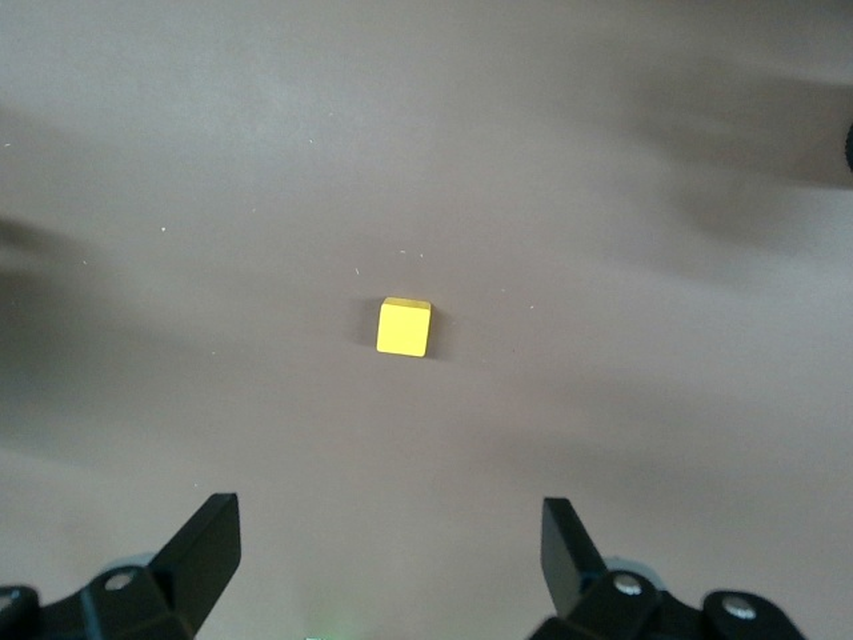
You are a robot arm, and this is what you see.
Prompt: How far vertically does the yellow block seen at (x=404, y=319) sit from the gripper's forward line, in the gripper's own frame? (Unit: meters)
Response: up 0.021

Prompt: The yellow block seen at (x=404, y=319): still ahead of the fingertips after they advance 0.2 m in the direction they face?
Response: yes

